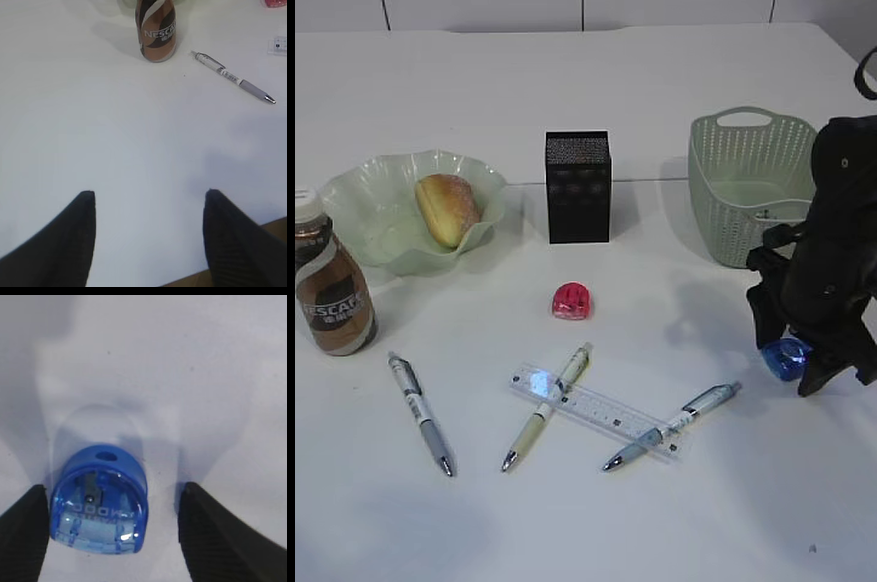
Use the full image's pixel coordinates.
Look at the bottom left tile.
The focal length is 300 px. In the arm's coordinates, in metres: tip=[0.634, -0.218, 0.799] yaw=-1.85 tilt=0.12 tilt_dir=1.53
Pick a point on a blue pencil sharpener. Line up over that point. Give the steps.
Blue pencil sharpener: pixel (99, 501)
Going straight down, the gripper lands at: (111, 492)
Gap right in the image: about -0.003 m
Gap up in the image: about 0.006 m (measured in the arm's xy plane; from this camera angle, the point appears below the landing spot)
Image right, in the arm's axes = (cos(yaw), sin(yaw)) = (cos(-1.85), sin(-1.85)) = (-0.276, -0.961)
Image up, in the arm's axes = (-sin(yaw), cos(yaw)) = (0.961, -0.276)
Move = gap right * image right + gap up * image up = -0.003 * (-0.276, -0.961) + 0.006 * (0.961, -0.276) = (0.007, 0.001) m
Target = tip + move = (0.634, -0.218) + (0.007, 0.001) = (0.641, -0.217) m
Length of the move = sqrt(0.007^2 + 0.001^2) = 0.007 m
Lined up already (within 0.02 m)? 0.007 < 0.02, so yes
